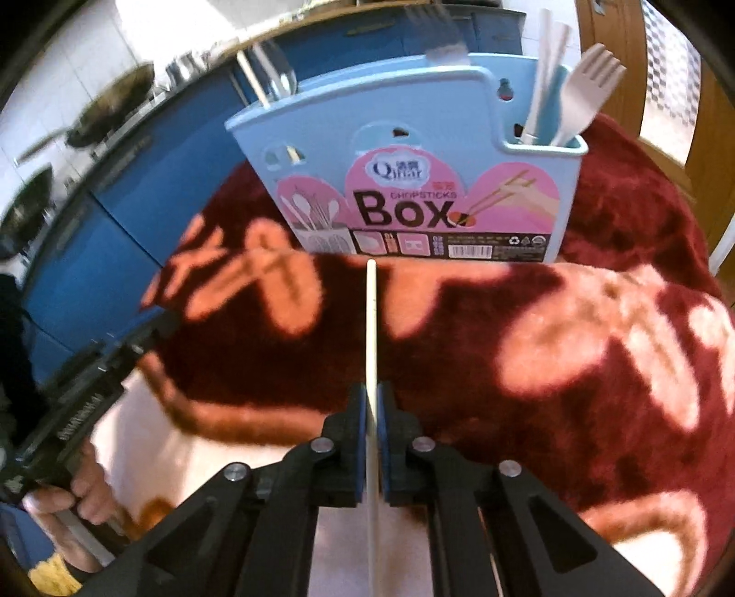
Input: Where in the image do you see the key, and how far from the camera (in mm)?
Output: There isn't a key in this view.
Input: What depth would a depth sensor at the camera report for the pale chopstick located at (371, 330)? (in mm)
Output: The camera is 133 millimetres from the pale chopstick located at (371, 330).
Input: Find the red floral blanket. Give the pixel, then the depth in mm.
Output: (574, 368), 108 millimetres
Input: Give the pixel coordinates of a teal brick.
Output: I don't see the teal brick anywhere in the frame.
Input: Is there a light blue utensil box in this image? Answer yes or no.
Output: Yes
